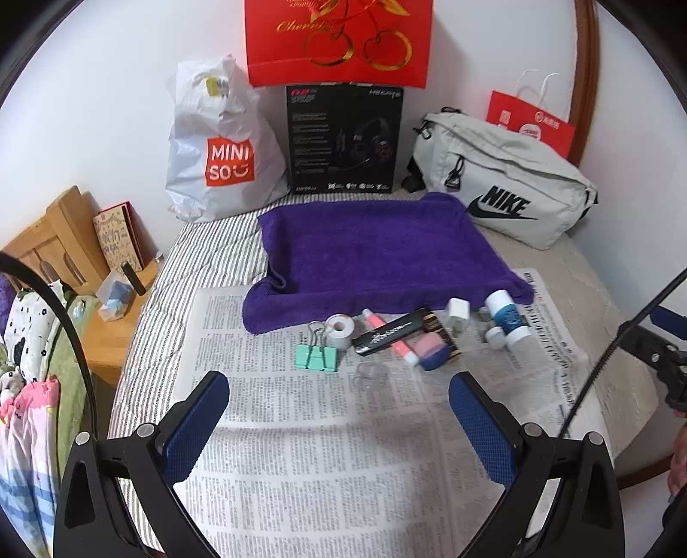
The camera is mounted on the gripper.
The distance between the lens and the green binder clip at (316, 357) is 26.8 cm.
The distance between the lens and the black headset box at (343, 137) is 42.4 cm.
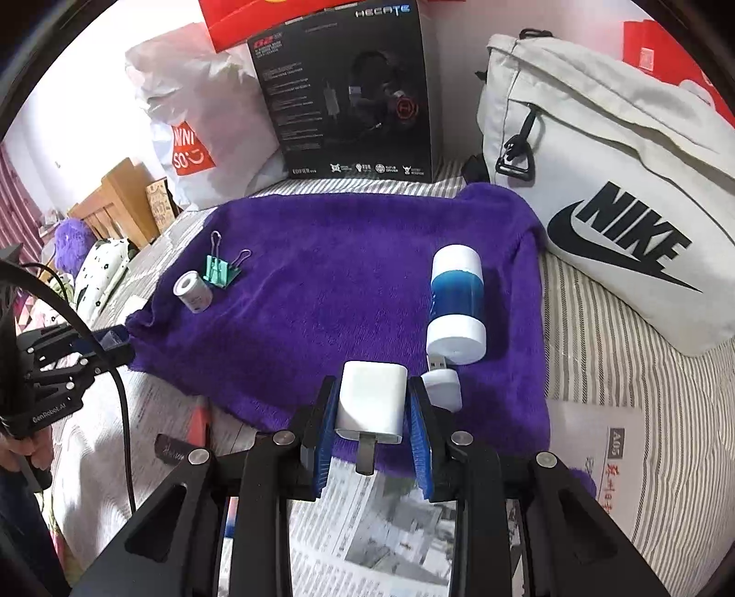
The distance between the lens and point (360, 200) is 25.1 cm.
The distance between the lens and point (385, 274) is 22.7 cm.
